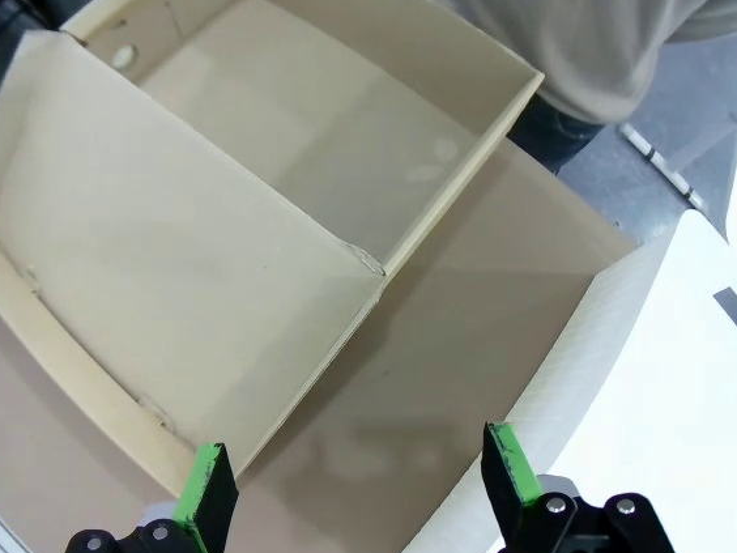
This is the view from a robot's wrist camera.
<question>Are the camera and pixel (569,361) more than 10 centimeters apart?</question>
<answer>Yes.</answer>
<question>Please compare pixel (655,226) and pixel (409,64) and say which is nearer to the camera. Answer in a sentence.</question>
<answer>Pretty sure it's pixel (409,64).</answer>
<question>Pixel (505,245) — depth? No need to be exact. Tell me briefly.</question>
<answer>Estimated at 38 centimeters.</answer>
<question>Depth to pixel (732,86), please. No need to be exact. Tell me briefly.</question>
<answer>Close to 129 centimeters.</answer>
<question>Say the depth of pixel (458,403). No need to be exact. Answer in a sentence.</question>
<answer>Its depth is about 35 centimeters.</answer>
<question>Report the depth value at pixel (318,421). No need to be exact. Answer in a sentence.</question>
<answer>Its depth is about 36 centimeters.</answer>
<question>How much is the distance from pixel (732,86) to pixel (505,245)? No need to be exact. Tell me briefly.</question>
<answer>Roughly 168 centimeters.</answer>
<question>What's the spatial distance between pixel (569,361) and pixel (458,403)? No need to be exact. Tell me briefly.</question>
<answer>Around 9 centimeters, point to point.</answer>
